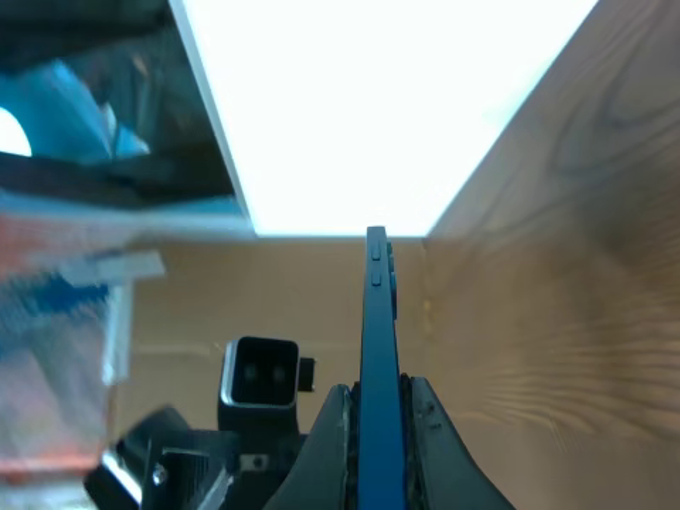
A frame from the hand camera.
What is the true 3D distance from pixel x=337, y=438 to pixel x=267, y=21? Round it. 43 centimetres
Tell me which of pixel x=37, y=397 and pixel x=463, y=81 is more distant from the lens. Pixel x=37, y=397
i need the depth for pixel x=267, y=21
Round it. 43 centimetres
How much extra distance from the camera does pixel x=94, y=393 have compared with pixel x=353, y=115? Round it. 29 centimetres
